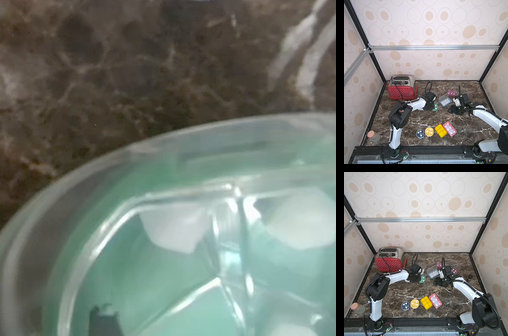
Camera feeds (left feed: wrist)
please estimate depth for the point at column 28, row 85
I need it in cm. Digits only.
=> 8.9
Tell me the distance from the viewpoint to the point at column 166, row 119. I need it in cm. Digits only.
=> 10.6
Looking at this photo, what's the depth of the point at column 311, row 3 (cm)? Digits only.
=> 11.4
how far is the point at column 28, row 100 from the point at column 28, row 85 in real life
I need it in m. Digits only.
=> 0.003
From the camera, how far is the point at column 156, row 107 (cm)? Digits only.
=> 10.4
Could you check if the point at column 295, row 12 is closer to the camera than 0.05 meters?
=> no
